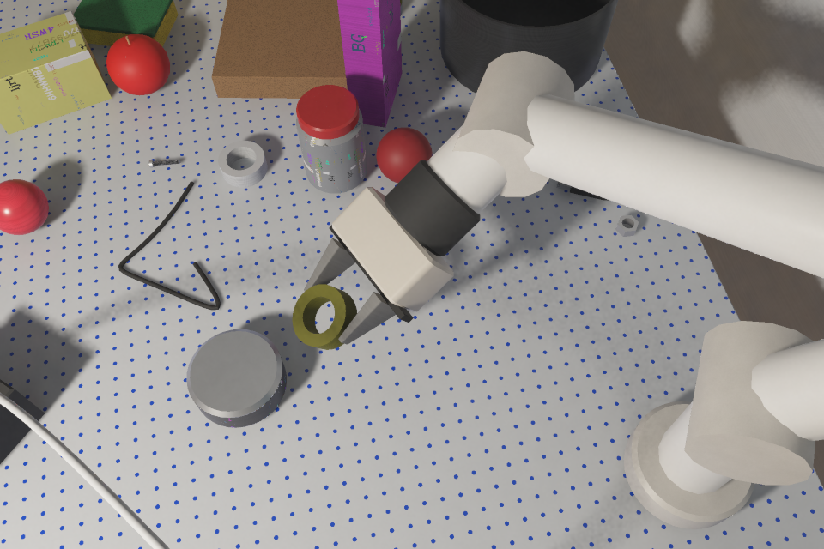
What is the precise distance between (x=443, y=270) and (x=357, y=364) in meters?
0.159

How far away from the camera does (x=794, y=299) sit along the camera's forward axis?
92.3cm

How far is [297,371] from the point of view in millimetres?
708

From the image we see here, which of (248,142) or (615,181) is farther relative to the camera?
(248,142)

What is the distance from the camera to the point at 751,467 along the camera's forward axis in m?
0.504

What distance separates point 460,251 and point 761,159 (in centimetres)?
36.4

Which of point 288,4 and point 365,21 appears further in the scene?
point 288,4

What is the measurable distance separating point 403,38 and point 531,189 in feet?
1.355

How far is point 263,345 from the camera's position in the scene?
68.3cm

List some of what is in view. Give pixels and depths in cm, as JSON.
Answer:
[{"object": "nut", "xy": [630, 222], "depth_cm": 78.4}, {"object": "box", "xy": [278, 49], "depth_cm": 87.3}]

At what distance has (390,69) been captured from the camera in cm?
82.5

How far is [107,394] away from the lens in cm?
69.8

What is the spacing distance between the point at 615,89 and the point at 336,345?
0.478m

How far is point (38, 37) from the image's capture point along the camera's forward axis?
0.828 meters

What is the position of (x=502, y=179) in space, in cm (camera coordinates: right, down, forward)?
(7.1, -7.5, 59.5)

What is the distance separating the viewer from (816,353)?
453mm

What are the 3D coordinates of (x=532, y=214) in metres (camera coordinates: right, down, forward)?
(0.127, -0.064, 0.796)
